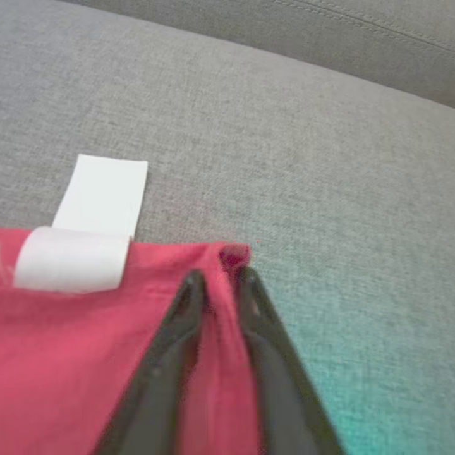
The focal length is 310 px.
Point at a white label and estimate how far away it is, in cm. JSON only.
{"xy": [90, 221], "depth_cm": 10.3}
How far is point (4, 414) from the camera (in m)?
0.07
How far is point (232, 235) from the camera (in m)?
0.11
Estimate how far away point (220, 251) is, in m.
0.10
